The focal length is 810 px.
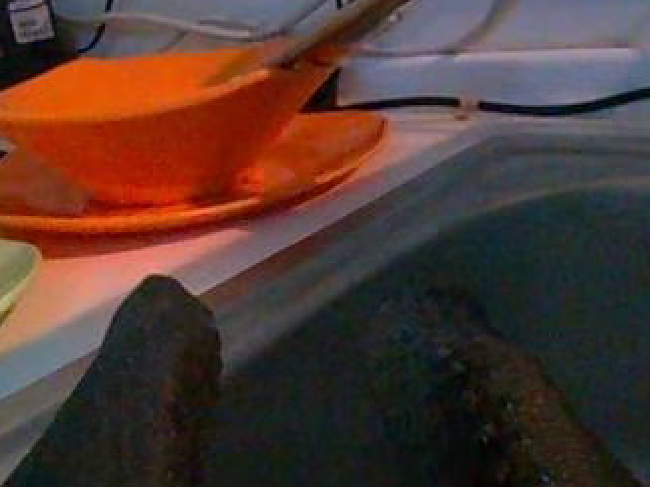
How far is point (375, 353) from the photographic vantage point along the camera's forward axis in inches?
3.92

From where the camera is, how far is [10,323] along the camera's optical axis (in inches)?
10.44

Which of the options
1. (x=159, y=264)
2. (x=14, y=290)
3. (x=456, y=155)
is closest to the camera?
(x=14, y=290)

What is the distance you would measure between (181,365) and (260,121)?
0.902 ft

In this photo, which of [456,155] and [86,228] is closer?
[86,228]

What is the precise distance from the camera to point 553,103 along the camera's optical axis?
465 mm

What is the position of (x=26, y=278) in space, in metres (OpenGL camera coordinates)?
(-0.101, -0.012, -0.257)

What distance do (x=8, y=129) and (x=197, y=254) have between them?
98mm

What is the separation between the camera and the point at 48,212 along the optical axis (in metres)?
0.37

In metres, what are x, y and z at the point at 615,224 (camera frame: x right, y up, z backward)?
(0.124, 0.008, -0.353)

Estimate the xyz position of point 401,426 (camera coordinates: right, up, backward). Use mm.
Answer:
(8, -20, -89)

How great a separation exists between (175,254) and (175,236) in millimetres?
21

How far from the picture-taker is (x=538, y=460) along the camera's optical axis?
67 mm

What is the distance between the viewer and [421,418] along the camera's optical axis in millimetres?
83

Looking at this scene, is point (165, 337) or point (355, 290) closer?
point (165, 337)

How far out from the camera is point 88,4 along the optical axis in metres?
0.66

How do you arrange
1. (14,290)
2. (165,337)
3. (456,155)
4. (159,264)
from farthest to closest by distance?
(456,155) > (159,264) > (14,290) > (165,337)

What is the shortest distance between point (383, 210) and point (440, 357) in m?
0.26

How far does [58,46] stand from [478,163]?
0.42m

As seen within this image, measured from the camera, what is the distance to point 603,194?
355mm

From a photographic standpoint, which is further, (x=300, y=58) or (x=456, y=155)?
(x=456, y=155)

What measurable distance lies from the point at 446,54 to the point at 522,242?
0.20m

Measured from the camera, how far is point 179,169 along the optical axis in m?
0.35
